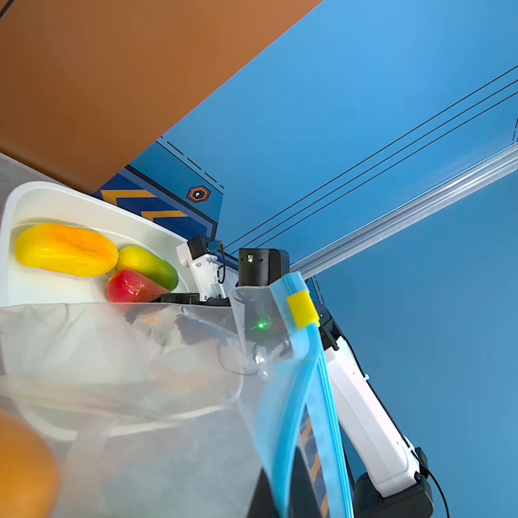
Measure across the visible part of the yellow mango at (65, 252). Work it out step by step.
Actual size ≈ 5.6 cm
Opposite edges: (62, 272), (71, 227)
Size in pixels = sqrt((71 - 62)^2 + (272 - 227)^2) = 46 px
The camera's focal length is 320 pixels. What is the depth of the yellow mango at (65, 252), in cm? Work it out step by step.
Depth = focal length * actual size / size in pixels = 320 * 5.6 / 46 = 39.0 cm
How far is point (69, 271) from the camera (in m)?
0.420
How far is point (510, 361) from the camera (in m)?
0.725
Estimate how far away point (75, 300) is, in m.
0.433
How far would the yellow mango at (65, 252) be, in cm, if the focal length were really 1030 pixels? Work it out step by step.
Depth = focal length * actual size / size in pixels = 1030 * 5.6 / 46 = 125.4 cm
